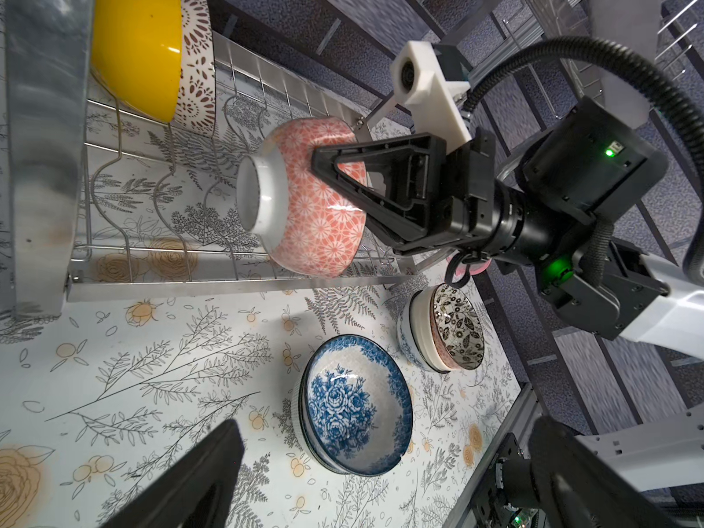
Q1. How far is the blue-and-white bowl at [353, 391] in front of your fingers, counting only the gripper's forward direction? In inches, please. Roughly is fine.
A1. approximately 7 in

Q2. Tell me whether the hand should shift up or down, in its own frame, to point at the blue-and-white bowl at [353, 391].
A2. down

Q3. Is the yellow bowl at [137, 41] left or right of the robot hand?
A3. left

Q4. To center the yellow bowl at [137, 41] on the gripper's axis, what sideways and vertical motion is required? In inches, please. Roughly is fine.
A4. 7 in left / 5 in up

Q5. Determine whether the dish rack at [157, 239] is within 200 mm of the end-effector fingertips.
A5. nope

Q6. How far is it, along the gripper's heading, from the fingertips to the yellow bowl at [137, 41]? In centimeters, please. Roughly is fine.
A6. approximately 20 cm

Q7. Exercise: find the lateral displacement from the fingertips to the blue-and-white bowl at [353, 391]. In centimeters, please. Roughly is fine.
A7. 3 cm left

